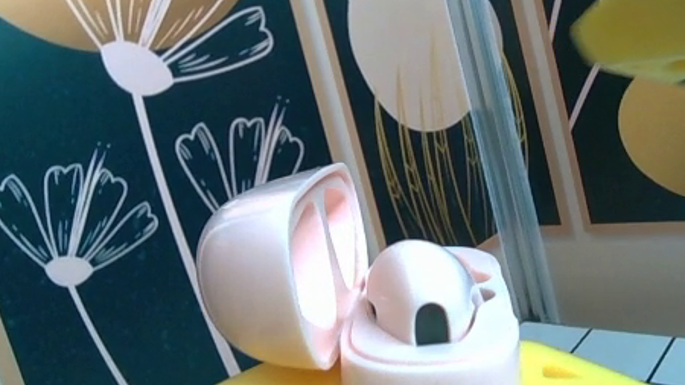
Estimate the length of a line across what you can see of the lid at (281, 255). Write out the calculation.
True size ≈ 2.4 cm
Edges: (264, 185), (309, 368)
Size in the image = sqrt((309 - 264)^2 + (368 - 185)^2) = 188 px
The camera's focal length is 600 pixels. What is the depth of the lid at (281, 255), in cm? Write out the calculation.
Depth = focal length * true size / size in the image = 600 * 2.4 / 188 = 7.7 cm
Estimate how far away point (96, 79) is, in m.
0.451
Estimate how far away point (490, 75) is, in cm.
80.1
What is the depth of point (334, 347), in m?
0.075
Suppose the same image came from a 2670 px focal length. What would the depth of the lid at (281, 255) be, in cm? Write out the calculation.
Depth = focal length * true size / size in the image = 2670 * 2.4 / 188 = 34.1 cm
